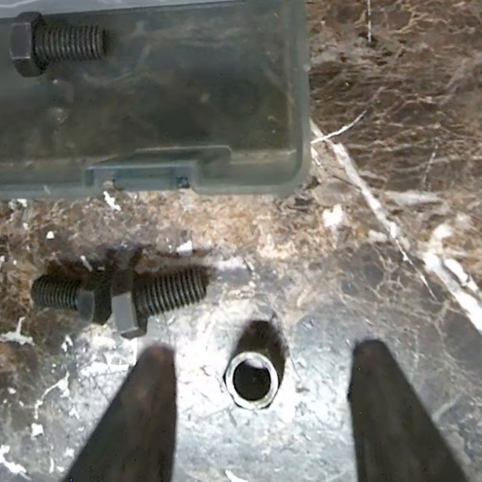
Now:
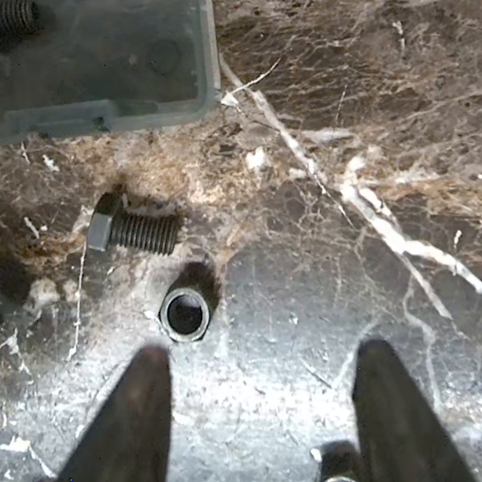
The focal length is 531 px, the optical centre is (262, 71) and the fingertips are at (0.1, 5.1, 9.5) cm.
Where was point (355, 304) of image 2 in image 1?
[432, 381]
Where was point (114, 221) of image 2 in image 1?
[177, 270]
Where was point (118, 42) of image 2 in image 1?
[190, 78]
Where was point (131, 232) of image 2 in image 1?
[194, 283]
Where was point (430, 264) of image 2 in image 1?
out of view
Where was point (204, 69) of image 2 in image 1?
[300, 137]
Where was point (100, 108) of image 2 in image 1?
[184, 169]
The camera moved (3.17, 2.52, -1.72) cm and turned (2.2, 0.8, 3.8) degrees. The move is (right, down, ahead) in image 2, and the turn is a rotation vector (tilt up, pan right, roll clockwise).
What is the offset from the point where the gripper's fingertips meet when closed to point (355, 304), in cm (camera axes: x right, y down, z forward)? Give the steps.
Same point in image 1: (432, 381)
Lens distortion: small
Without the rotation = (432, 381) rotated by (-2.2, -0.8, -3.8) degrees = (449, 395)
Parallax in x = 449 - 355 = 94 px
Pixels from centre = 449 - 262 = 187 px
Depth = (focal length * move right - pixels from centre * move ahead) / parallax = (531 * 3.17 - 187 * (-1.72)) / 94 = (1683.27 - (-321.64)) / 94 = 2004.91 / 94 = 21.3 cm
Right of the camera ≈ 3.8 cm
Down from the camera ≈ 8.7 cm
Offset = (right, down, depth) - fingertips = (3.8, 8.7, 21.3) - (0.1, 5.1, 9.5) = (3.7, 3.6, 11.8) cm
Between the fingers? no
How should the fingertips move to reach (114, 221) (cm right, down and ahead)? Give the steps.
Same point in image 1: (177, 270)
Lens distortion: small
Without the rotation = (177, 270) rotated by (-2.2, -0.8, -3.8) degrees = (182, 300)
Parallax in y = 300 - 221 = 79 px
Pixels from centre = 300 - 71 = 229 px
Depth = (focal length * move down - pixels from centre * move ahead) / parallax = (531 * 2.52 - 229 * (-1.72)) / 79 = (1338.12 - (-393.88)) / 79 = 1732 / 79 = 21.9 cm
Right of the camera ≈ -6.1 cm
Down from the camera ≈ 5.8 cm
Offset = (right, down, depth) - fingertips = (-6.1, 5.8, 21.9) - (0.1, 5.1, 9.5) = (-6.2, 0.7, 12.4) cm
Between the fingers? no
